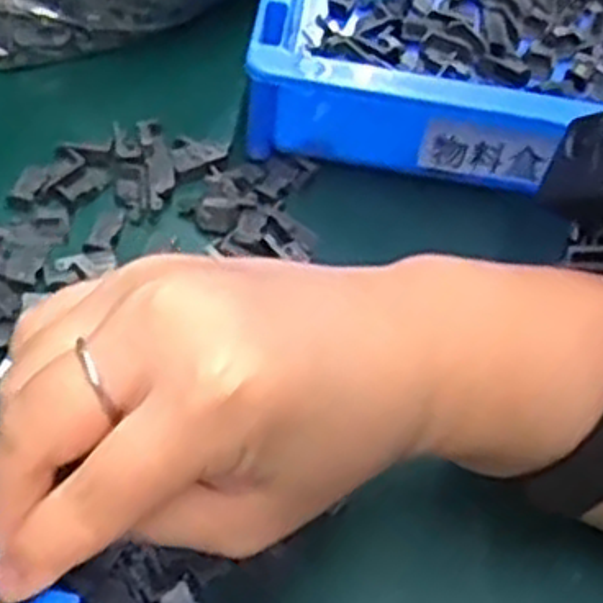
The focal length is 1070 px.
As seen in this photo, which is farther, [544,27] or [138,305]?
[544,27]

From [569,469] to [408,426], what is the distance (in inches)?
2.31

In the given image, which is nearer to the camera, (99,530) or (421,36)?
(99,530)

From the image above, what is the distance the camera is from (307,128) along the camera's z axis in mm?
413

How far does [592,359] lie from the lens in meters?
0.306

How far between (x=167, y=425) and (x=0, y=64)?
26.1cm

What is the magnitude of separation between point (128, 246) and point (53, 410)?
0.527 ft

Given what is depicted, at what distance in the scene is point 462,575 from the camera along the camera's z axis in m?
0.354

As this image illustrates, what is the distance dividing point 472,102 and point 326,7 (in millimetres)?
118

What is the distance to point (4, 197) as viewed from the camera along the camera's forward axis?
40.7cm

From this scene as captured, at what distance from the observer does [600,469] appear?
0.307m

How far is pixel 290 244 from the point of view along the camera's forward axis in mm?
413

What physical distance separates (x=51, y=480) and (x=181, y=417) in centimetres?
4.4

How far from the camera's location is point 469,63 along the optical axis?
45.2cm

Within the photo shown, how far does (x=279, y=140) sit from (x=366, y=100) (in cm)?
5.5

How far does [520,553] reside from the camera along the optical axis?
357 mm

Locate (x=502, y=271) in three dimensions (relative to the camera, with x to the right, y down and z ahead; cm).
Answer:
(6.0, -0.9, 32.1)

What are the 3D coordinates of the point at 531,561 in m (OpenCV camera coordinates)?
(0.075, 0.084, 0.357)

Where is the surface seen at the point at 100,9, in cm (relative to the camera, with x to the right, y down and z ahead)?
(-8.2, -11.9, 42.6)

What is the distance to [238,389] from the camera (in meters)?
0.238
